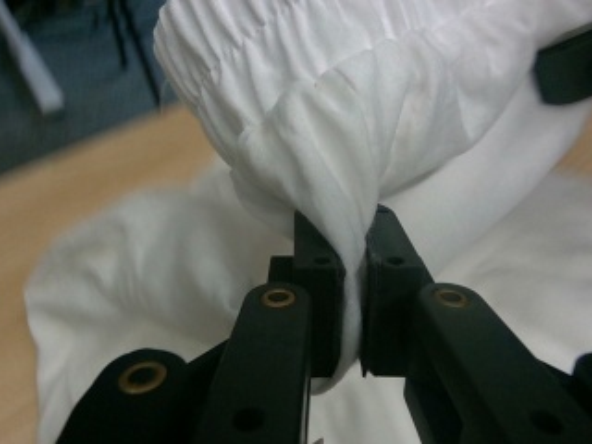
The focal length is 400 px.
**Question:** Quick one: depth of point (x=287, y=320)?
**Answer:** around 6.8cm

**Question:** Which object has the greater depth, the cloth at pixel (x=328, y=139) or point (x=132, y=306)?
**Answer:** point (x=132, y=306)

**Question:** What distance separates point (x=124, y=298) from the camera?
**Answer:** around 24.5cm

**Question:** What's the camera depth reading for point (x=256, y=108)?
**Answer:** around 11.2cm

